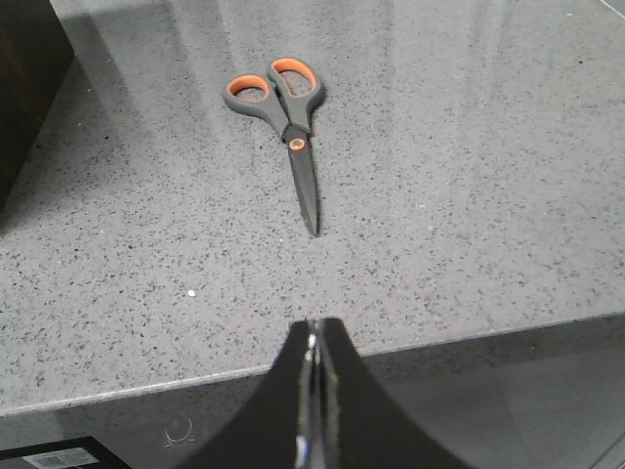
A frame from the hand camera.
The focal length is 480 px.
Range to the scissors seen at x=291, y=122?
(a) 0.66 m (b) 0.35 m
b
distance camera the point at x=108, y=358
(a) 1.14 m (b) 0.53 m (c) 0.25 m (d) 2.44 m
c
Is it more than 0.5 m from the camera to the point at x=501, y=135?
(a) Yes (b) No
b
